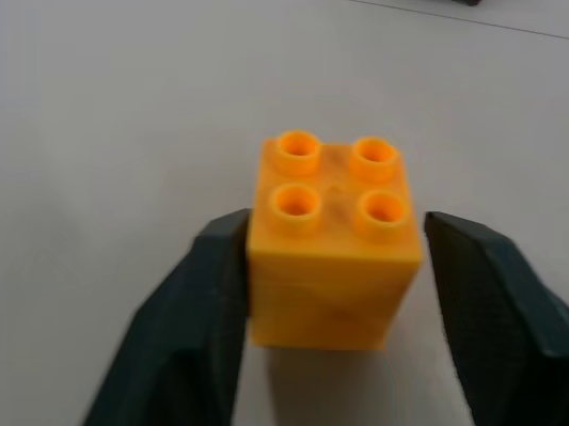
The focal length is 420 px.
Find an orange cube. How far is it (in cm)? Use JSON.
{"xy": [334, 252], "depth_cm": 7.7}
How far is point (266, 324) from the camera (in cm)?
9.3
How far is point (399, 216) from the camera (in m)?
0.080
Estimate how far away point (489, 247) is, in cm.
7.4
